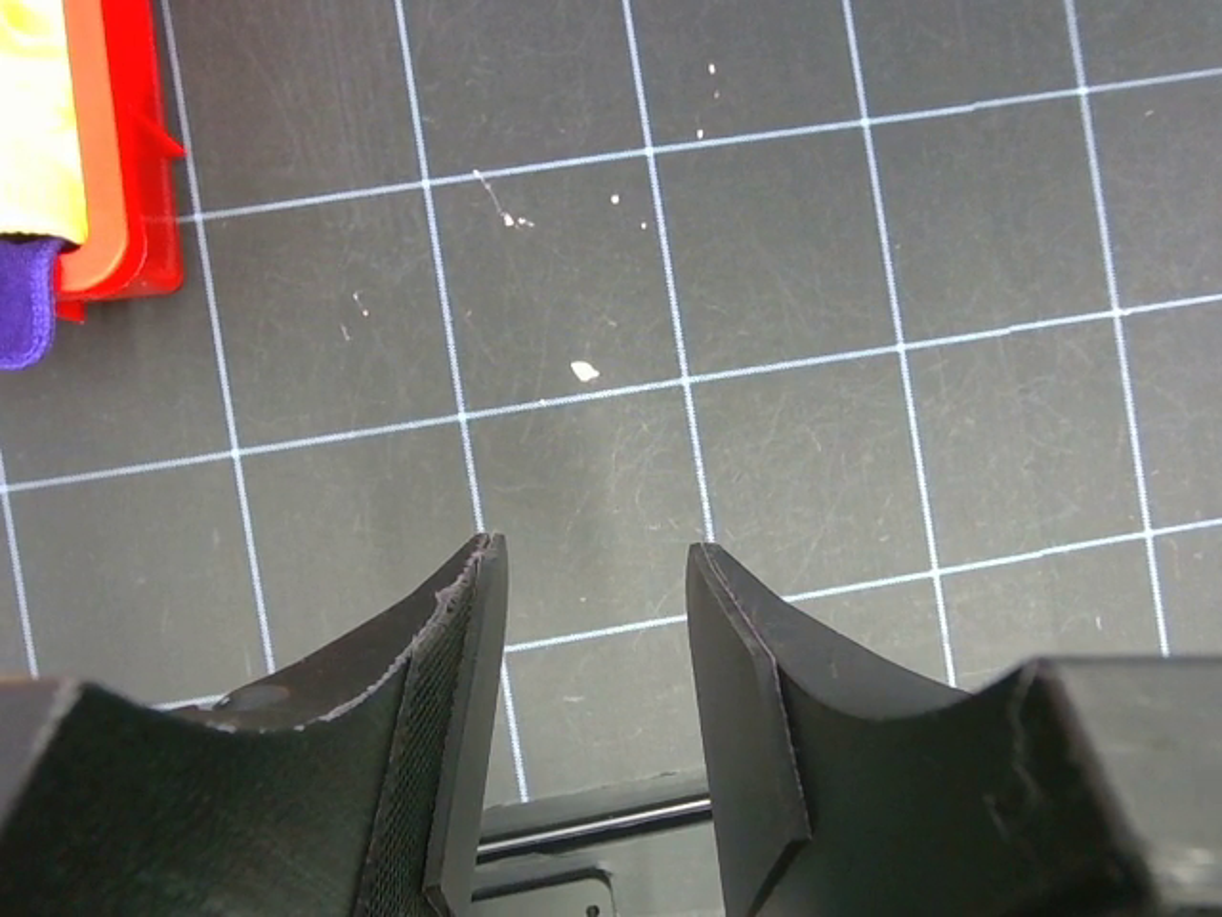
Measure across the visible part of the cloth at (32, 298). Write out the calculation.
Physical span ≈ 4.4 cm
Endpoints: (32, 237), (32, 363)
Span in the image = 363 − 237 = 126 px
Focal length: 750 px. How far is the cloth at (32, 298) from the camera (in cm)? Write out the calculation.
Distance from the camera = focal length × physical span ÷ span in the image = 750 × 4.4 ÷ 126 = 26.2 cm
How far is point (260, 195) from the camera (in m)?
0.34
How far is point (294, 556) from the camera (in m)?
0.34
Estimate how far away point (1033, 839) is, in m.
0.04
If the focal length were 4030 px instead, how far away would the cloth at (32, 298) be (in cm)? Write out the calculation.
Distance from the camera = focal length × physical span ÷ span in the image = 4030 × 4.4 ÷ 126 = 140.7 cm
